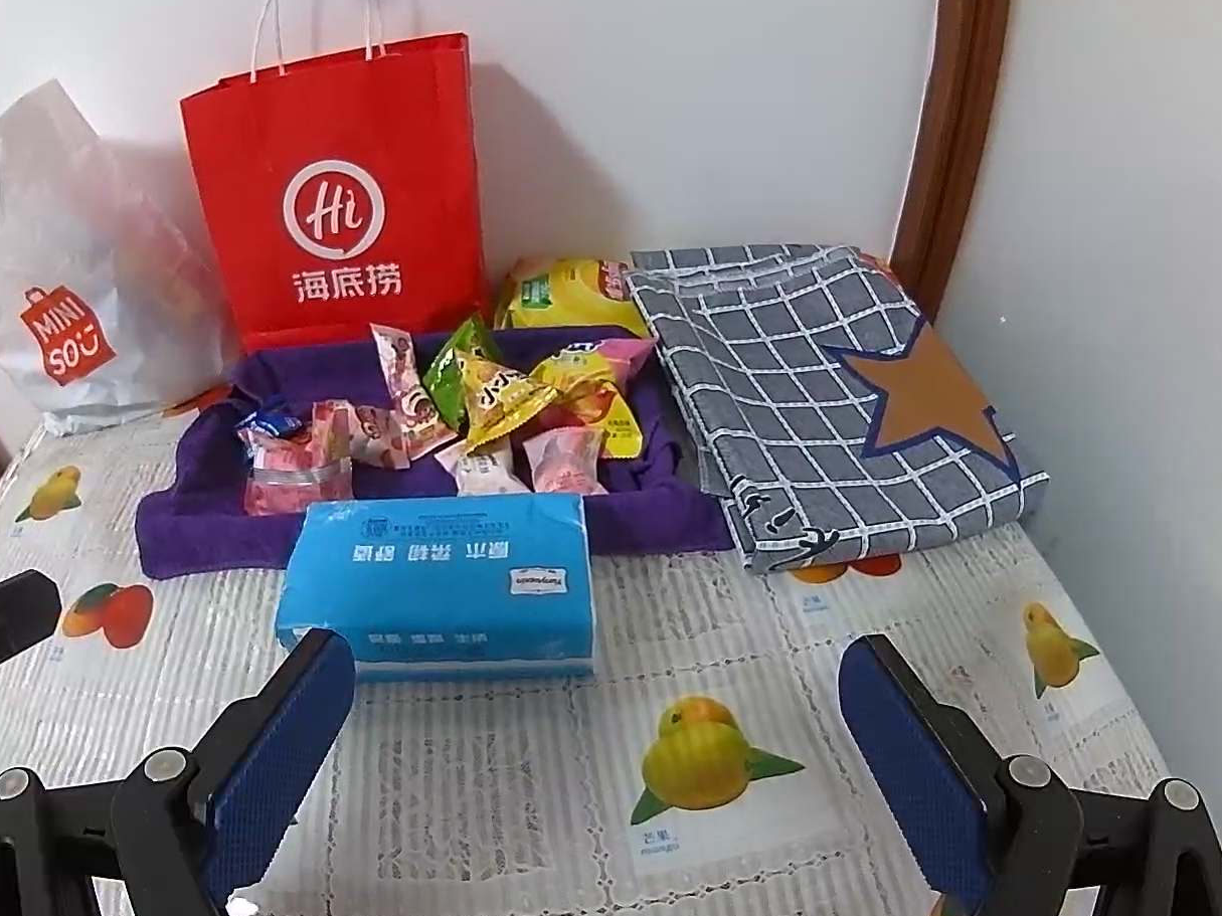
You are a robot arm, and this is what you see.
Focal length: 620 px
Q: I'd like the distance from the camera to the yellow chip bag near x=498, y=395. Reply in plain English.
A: From the viewpoint of this photo, the yellow chip bag near x=498, y=395 is 39.5 cm away.
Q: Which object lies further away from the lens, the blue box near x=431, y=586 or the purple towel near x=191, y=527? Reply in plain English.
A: Between the purple towel near x=191, y=527 and the blue box near x=431, y=586, the one that lies farther from the camera is the purple towel.
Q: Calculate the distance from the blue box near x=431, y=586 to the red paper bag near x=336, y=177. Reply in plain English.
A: Going straight from the blue box near x=431, y=586 to the red paper bag near x=336, y=177 covers 32.1 cm.
